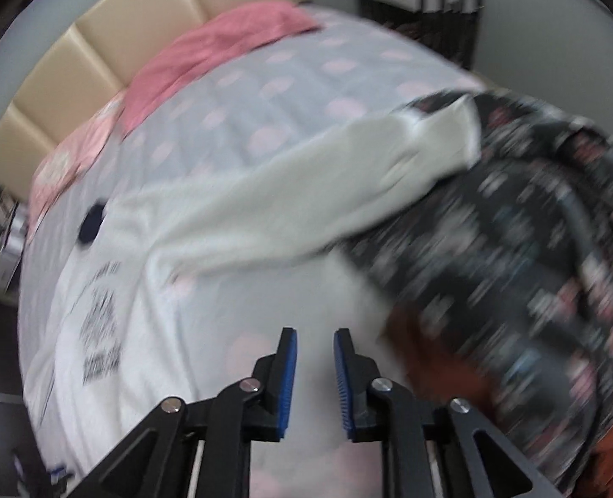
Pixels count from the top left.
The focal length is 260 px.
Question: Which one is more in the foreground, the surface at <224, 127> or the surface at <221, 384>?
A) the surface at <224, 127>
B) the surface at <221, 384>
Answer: B) the surface at <221, 384>

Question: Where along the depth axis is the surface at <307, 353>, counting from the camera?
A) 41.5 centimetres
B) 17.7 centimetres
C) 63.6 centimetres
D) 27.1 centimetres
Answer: D) 27.1 centimetres

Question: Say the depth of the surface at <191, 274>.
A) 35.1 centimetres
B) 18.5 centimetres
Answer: A) 35.1 centimetres

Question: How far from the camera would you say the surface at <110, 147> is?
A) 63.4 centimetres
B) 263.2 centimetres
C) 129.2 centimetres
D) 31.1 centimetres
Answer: A) 63.4 centimetres

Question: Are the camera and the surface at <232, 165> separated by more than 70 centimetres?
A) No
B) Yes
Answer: A) No

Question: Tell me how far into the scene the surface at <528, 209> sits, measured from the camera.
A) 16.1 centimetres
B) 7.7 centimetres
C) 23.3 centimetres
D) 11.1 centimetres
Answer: D) 11.1 centimetres

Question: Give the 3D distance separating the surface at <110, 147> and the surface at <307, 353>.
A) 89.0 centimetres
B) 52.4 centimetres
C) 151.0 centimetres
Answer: A) 89.0 centimetres

